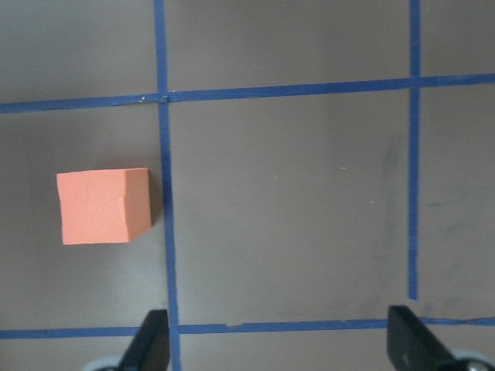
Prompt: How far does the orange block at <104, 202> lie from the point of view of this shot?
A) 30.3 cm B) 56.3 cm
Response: A) 30.3 cm

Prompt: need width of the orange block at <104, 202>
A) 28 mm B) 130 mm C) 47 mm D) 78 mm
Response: D) 78 mm

